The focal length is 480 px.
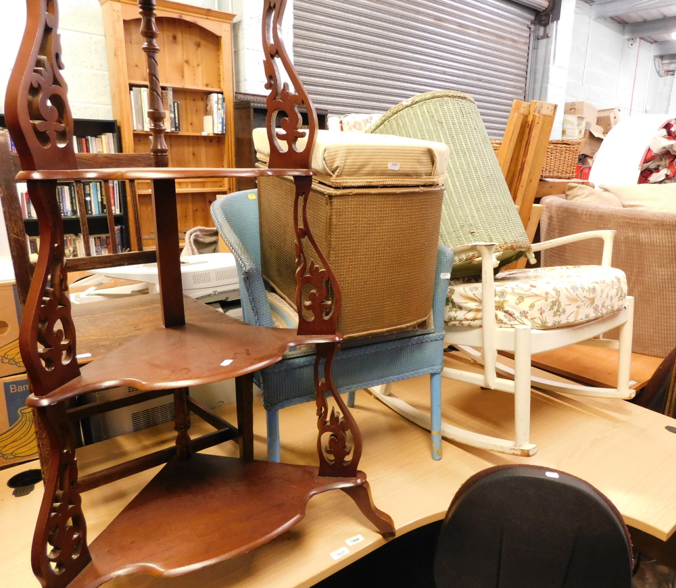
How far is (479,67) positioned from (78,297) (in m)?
4.45

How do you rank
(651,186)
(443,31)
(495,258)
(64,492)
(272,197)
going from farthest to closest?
(443,31), (651,186), (495,258), (272,197), (64,492)

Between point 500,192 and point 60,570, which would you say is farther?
point 500,192

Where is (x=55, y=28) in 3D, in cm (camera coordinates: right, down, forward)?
(-38, -36, 66)

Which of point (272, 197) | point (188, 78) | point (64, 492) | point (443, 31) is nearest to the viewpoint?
point (64, 492)

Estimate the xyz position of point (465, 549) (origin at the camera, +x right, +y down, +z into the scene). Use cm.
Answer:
(19, 37, 71)

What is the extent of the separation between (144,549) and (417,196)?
801 mm

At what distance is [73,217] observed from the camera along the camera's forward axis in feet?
8.91

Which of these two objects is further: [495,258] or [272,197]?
[495,258]

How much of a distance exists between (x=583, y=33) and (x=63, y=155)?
21.0ft

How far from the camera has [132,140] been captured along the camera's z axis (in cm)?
274

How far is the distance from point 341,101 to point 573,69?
137 inches

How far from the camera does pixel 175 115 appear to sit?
289cm

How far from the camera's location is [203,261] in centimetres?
142

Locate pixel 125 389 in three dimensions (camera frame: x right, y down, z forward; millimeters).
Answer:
(-566, 255, 1291)

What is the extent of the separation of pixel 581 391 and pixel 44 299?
158 centimetres

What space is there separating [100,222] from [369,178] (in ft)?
8.07

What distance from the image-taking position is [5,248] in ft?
3.79

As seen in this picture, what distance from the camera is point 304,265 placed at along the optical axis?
0.93 m

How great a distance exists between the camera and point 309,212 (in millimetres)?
980

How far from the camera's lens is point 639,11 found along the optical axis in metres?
5.39

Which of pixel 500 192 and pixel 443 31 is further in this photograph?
pixel 443 31

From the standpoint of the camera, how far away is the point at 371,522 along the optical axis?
102cm
